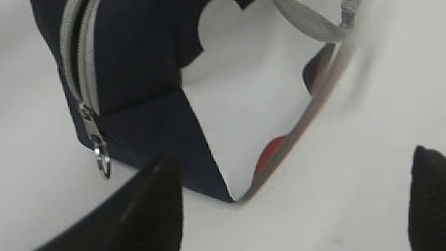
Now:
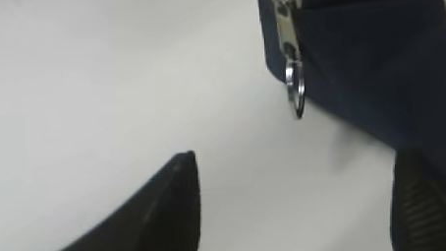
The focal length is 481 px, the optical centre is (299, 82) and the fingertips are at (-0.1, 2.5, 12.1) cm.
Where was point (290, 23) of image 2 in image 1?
[93, 123]
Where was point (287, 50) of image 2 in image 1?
[94, 138]
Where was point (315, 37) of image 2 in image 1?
[112, 128]
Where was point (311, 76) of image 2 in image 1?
[113, 148]
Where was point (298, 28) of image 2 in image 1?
[99, 124]
